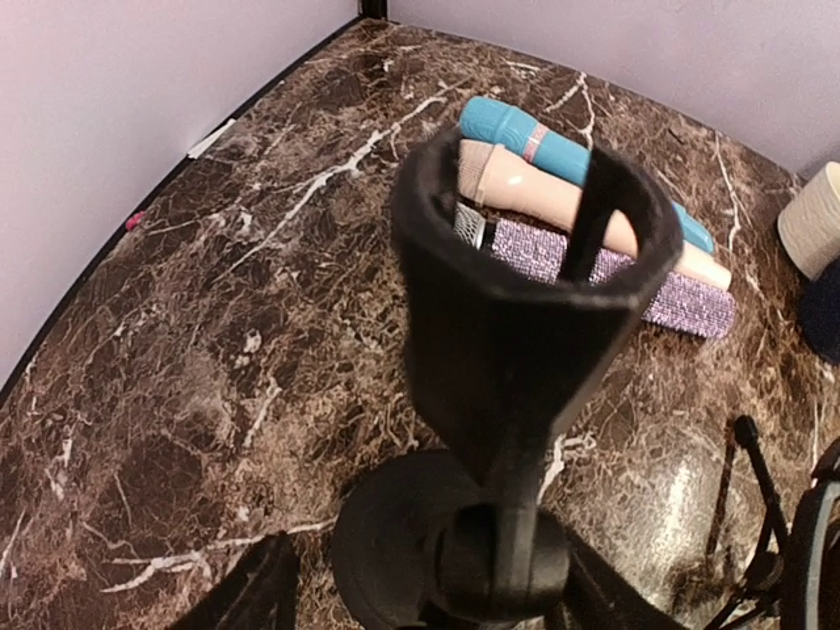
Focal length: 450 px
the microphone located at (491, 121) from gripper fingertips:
32.8 cm
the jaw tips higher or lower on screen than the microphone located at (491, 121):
lower
